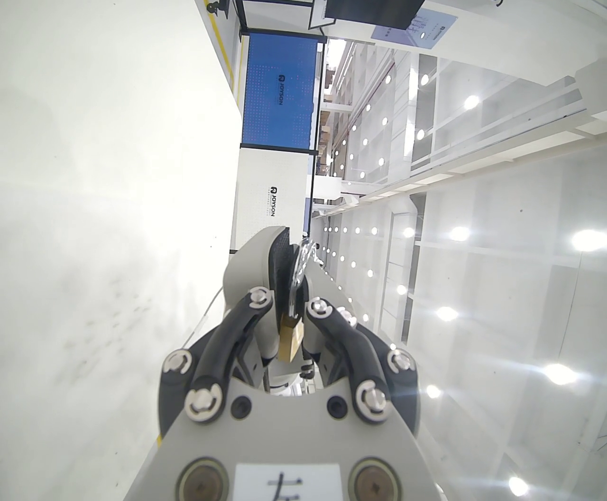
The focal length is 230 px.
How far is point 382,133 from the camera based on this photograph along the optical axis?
6.612 metres

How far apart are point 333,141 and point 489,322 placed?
22.433 feet

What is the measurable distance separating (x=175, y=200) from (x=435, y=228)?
6.741 meters

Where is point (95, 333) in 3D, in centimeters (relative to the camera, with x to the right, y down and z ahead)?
(-16.1, 6.7, 17.4)

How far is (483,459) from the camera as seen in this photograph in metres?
4.105

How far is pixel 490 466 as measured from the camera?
3.948 metres

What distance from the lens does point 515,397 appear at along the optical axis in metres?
3.795

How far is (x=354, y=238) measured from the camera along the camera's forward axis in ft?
25.768

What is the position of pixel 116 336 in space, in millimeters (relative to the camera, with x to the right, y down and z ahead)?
(-165, 79, 202)

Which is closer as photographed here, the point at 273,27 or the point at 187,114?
the point at 187,114

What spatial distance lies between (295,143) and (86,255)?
331.7 centimetres

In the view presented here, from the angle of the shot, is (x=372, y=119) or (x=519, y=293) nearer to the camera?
(x=519, y=293)

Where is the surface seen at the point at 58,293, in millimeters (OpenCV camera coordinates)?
(-155, 28, 138)

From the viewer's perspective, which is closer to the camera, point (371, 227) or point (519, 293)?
point (519, 293)

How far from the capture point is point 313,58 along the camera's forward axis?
9.584 feet

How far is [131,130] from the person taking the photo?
191 mm

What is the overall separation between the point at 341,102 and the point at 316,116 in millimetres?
5573

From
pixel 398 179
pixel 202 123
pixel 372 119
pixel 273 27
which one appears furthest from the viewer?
pixel 372 119

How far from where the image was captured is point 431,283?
18.920 feet

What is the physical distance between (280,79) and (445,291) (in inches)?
221.48

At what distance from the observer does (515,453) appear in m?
3.595

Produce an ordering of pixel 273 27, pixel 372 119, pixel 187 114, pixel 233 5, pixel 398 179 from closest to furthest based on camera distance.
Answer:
pixel 187 114
pixel 233 5
pixel 273 27
pixel 398 179
pixel 372 119

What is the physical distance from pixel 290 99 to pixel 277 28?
88.9 centimetres
